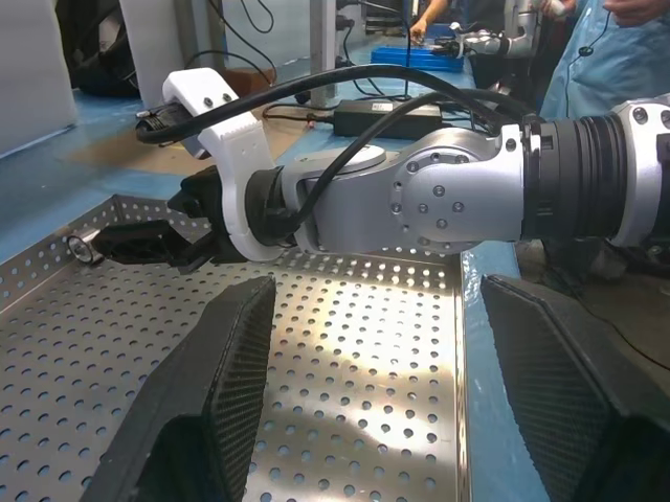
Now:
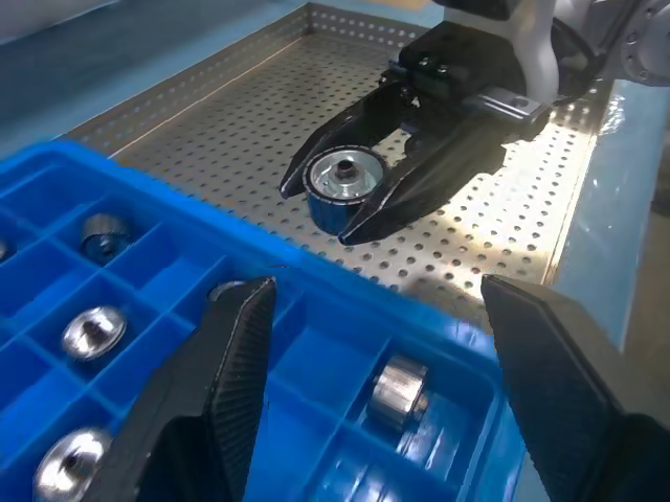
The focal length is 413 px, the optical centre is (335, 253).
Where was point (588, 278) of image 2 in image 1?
out of view
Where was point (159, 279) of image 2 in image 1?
out of view
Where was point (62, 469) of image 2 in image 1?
out of view
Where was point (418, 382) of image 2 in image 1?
out of view
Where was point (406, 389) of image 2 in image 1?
out of view
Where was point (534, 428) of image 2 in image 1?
on the gripper
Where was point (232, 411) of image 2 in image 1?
on the gripper
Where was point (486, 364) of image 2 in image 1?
out of view
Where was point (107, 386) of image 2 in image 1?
out of view
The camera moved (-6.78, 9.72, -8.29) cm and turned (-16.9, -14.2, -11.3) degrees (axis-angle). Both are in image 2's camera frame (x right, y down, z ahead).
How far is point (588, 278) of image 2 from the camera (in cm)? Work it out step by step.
In image 1: out of view, so can't triangulate
Depth by eye ≈ 29.2 cm
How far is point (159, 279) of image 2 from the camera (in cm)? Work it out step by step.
In image 1: out of view, so can't triangulate
Depth by eye ≈ 27.1 cm
